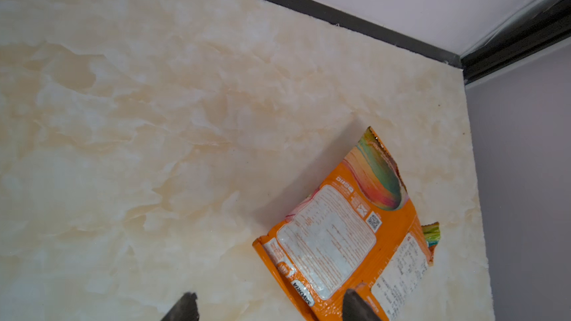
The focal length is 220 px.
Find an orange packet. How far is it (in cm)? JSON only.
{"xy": [348, 240], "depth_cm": 17.1}
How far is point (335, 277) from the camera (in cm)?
16.3
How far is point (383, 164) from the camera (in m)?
0.20
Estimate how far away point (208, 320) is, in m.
0.16
